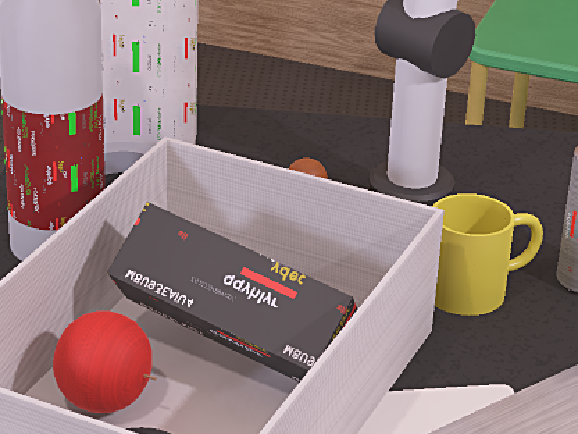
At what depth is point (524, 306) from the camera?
1.524 metres

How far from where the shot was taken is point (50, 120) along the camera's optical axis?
147.0 centimetres

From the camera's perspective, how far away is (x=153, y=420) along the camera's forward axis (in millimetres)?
1359

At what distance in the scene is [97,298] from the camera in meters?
1.461

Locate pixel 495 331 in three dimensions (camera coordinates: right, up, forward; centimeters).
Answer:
(17.7, -9.8, 148.9)

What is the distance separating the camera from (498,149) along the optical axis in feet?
5.802

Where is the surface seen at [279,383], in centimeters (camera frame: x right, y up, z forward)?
(-0.7, -13.5, 140.8)

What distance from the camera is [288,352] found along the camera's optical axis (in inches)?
52.85

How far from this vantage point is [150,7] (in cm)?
165.7

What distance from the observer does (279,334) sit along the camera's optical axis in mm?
1348

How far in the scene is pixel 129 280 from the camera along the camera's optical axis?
138.4 cm
